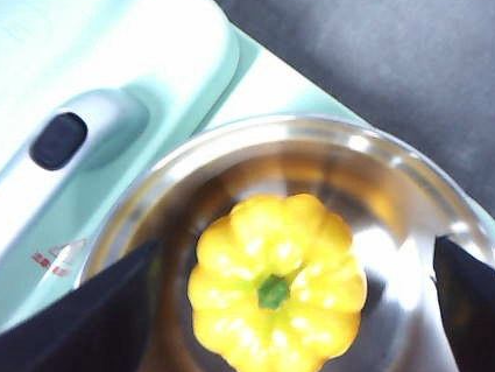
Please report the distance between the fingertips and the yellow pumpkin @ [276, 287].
9.6 centimetres
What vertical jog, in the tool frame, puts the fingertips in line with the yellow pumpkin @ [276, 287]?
down: 6.4 centimetres
